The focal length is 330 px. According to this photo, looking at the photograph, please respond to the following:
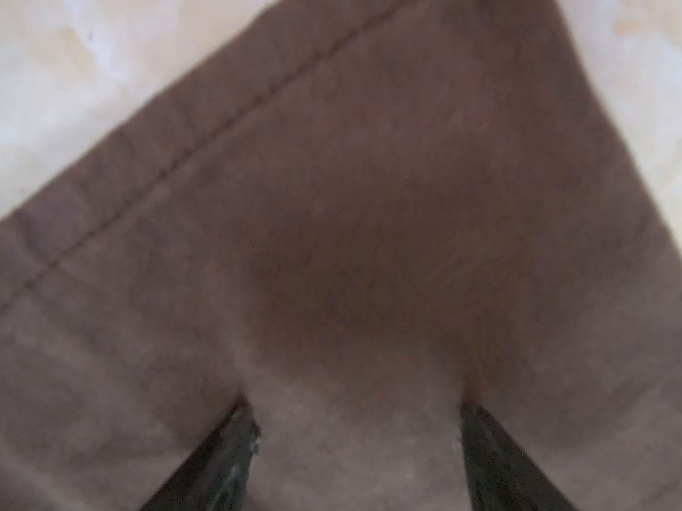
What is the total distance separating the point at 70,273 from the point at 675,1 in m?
0.16

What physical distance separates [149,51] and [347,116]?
48mm

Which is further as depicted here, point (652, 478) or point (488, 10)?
point (652, 478)

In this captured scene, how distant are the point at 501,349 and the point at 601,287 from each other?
0.03 metres

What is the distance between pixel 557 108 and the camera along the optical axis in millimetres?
78

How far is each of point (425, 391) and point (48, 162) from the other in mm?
116

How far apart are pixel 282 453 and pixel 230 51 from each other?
10.7 cm

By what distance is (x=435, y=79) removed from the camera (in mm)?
77

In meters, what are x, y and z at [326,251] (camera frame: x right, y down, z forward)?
(-0.004, -0.001, 0.089)

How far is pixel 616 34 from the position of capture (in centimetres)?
7.3

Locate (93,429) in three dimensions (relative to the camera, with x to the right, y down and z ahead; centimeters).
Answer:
(-7.4, 4.8, 10.4)

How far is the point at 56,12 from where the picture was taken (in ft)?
0.25

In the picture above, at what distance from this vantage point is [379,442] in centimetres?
10.5

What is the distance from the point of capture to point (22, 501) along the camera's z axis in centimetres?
11.0

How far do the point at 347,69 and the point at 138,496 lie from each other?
5.30 inches

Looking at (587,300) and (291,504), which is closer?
(587,300)

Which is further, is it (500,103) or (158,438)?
(158,438)

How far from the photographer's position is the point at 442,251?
88 millimetres

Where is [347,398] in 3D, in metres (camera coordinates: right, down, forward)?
(0.002, 0.040, 0.101)

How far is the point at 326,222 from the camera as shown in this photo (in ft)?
0.28

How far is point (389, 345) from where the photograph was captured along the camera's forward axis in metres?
0.10
